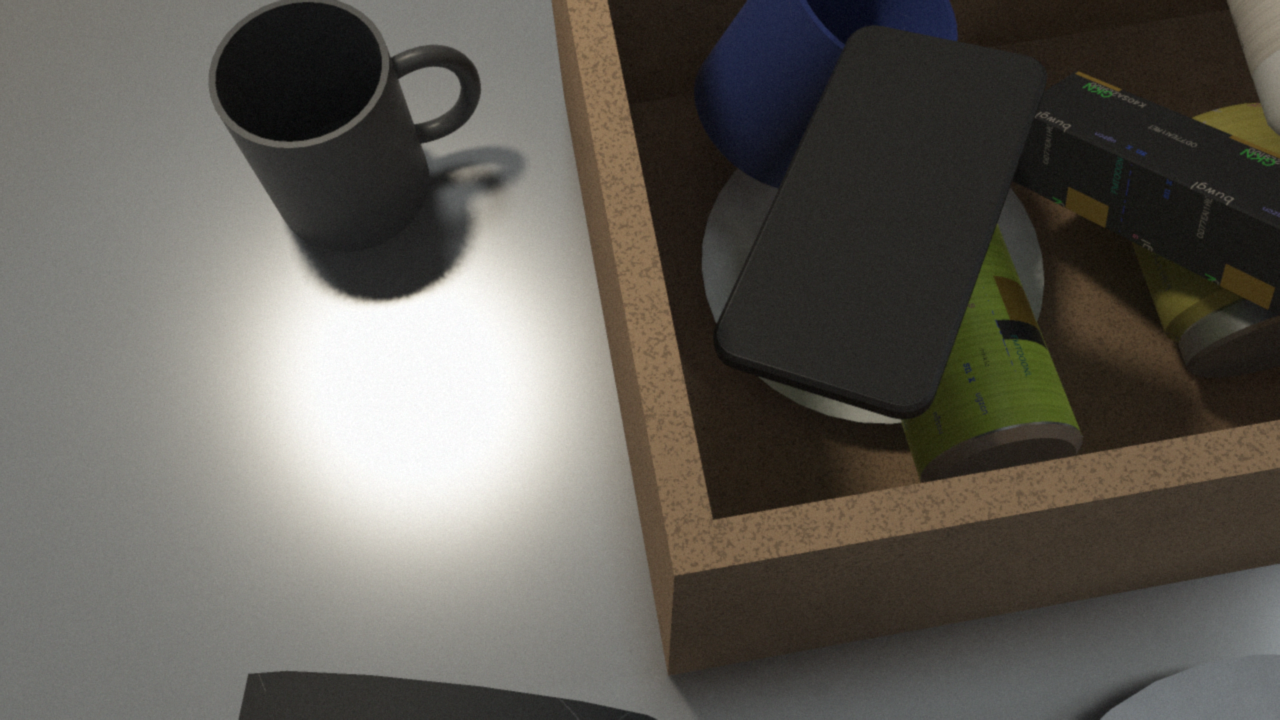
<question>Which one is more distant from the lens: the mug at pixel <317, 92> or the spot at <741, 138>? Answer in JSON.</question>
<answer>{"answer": "mug at pixel <317, 92>"}</answer>
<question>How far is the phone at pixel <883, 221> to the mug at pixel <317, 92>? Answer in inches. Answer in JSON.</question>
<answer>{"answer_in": 12.6}</answer>
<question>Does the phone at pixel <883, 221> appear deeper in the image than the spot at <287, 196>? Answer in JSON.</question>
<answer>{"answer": false}</answer>
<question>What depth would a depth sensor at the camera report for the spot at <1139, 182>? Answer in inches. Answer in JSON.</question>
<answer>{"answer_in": 18.9}</answer>
